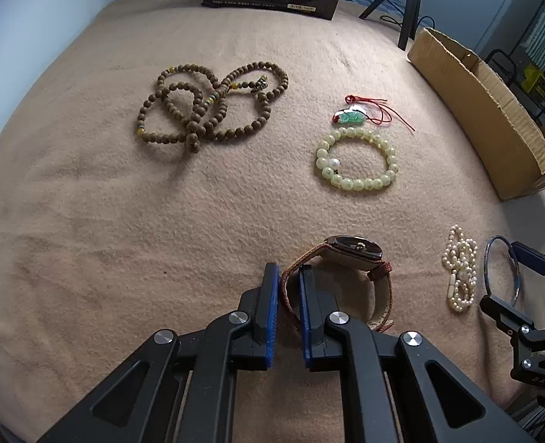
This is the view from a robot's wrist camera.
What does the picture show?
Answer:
A black robotic gripper is at a watch on a tan cloth-covered table, with beaded jewelry, a cardboard box and part of another gripper nearby.
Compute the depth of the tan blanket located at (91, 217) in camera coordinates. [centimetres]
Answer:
12.3 cm.
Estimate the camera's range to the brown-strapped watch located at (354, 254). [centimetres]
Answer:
10.9 cm.
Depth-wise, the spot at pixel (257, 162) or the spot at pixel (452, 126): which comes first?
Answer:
The spot at pixel (257, 162).
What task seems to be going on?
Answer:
The gripper seems to be picking up or placing a watch among some jewelry.
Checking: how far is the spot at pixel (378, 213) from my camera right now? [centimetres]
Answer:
14.5 cm.
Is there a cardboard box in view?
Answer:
Yes, there is an open cardboard box at the upper right.
